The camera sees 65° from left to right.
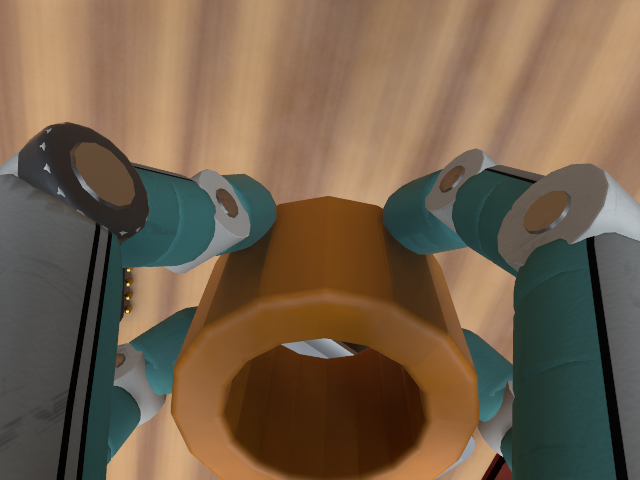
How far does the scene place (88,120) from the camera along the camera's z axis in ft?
0.807

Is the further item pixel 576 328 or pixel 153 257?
pixel 153 257

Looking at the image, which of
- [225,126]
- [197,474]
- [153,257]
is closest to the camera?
[153,257]

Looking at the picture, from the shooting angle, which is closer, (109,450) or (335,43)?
(109,450)

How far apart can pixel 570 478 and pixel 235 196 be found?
8.0 cm

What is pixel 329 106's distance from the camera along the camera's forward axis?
0.238m

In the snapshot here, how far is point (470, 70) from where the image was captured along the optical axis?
228 mm

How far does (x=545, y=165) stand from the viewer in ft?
0.817

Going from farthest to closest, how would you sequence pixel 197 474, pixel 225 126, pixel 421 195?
pixel 197 474 > pixel 225 126 > pixel 421 195

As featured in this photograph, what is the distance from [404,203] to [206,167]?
0.164 meters

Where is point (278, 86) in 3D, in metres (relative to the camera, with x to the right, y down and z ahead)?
(-0.020, -0.072, 0.235)

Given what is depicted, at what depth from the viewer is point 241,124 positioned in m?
0.244

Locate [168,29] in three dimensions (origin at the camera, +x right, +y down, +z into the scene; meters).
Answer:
(-0.068, -0.095, 0.224)

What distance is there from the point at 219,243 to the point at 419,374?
49 millimetres

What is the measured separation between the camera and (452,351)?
99 millimetres

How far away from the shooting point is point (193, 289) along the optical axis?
0.293 metres

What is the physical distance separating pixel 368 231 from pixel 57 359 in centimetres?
8.0

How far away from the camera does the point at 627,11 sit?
0.703 feet

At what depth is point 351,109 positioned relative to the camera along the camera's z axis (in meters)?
0.239

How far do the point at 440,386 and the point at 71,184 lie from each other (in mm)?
79

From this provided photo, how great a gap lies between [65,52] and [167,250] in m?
0.195

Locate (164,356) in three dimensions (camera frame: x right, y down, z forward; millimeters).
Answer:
(-41, 31, 133)

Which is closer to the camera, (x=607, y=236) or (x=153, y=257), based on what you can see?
(x=607, y=236)
